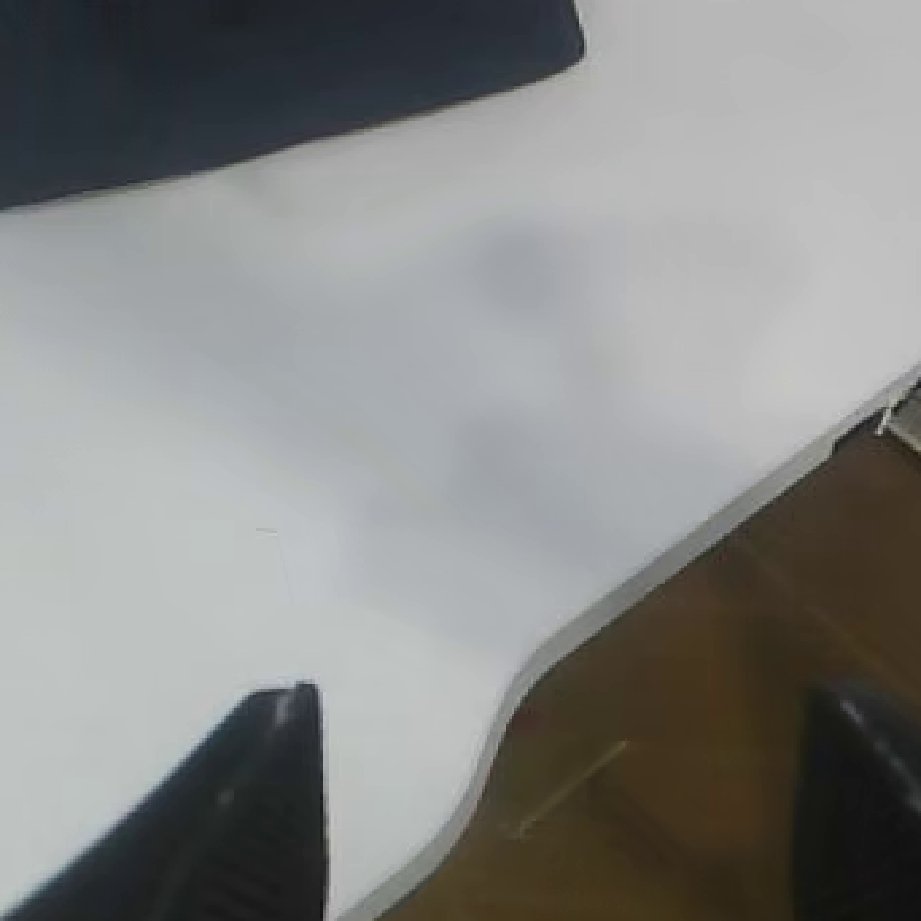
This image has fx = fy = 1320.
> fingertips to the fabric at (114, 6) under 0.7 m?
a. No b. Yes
b
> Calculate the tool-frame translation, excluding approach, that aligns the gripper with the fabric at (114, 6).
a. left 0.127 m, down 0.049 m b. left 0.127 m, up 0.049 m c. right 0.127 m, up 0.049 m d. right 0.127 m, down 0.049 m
b
